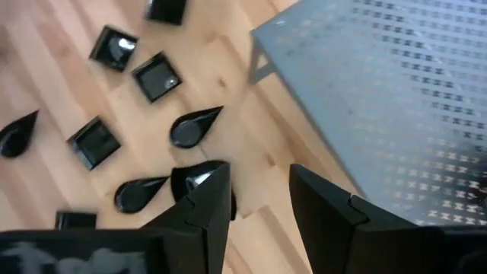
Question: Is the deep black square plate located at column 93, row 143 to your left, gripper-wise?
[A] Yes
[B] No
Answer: A

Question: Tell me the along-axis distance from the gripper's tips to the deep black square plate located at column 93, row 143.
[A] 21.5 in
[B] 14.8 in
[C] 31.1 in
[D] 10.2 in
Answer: D

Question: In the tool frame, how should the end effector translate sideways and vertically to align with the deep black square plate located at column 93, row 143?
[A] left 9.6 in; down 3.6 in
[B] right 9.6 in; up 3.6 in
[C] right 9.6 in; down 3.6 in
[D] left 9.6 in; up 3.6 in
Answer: A

